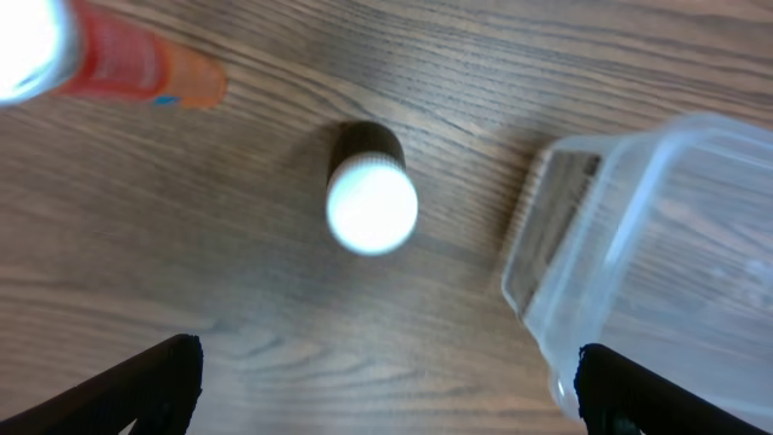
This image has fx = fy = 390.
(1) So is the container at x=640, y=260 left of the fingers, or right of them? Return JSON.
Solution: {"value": "right"}
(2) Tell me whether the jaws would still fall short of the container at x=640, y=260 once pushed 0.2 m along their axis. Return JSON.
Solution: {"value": false}
